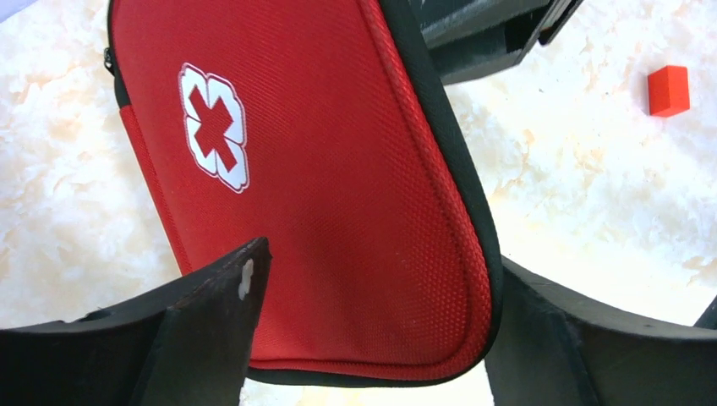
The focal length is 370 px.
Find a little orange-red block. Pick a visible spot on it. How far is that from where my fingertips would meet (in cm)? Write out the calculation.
Where the fingertips would meet: pixel (364, 250), depth ≈ 14.9 cm
Little orange-red block: pixel (668, 84), depth ≈ 40.7 cm
Ahead = object depth - fingertip depth = 40.7 - 14.9 = 25.8 cm
Right of the fingertips ≈ 34.3 cm
Down from the fingertips ≈ -15.3 cm
Distance = √(ahead² + right² + down²) = √(25.8² + 34.3² + (-15.3)²) = 45.6 cm
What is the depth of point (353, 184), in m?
0.124
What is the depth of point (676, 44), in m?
0.442
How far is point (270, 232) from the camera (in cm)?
16.9
